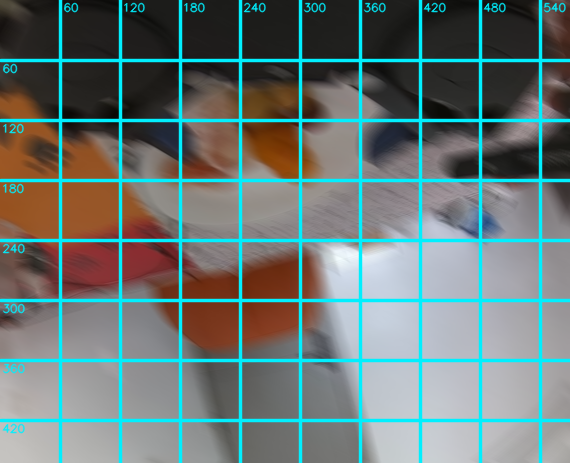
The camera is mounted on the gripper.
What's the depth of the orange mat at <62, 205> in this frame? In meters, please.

0.236

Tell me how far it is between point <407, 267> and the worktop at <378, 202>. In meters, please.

1.513

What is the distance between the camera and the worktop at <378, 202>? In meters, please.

0.433

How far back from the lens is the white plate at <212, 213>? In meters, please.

0.277

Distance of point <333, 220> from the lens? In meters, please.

0.450

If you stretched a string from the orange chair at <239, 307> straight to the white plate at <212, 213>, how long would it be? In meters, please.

0.583

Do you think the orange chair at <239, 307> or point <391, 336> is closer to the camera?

orange chair at <239, 307>

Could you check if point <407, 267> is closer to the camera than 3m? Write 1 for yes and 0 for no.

1

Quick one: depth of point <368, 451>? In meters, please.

1.299

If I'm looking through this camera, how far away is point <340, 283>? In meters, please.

1.737

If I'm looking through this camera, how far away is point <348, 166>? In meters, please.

0.267

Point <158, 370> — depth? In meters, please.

1.055

